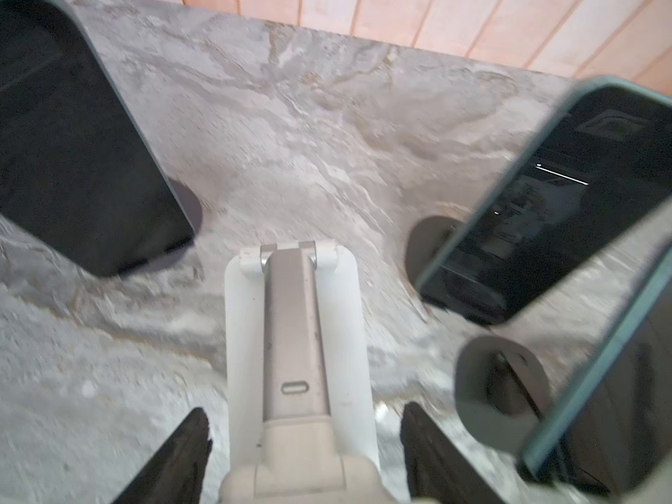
Seen from the camera, the empty white stand at pixel (297,332) lies at a depth of 10 cm.
From the teal-edged phone at pixel (571,196) to the large dark phone at pixel (39,130) it is 25 cm.
Checking the large dark phone at pixel (39,130) against the point at (44,365), the farther from the camera turns out to be the point at (44,365).
The teal-edged phone at pixel (571,196) appears at a camera distance of 16 cm.
Seen from the camera, the point at (615,52) lies at a depth of 38 cm.
From where the picture was taken, the point at (374,264) is about 26 cm away.
Looking through the camera, the point at (106,306) is about 20 cm away.
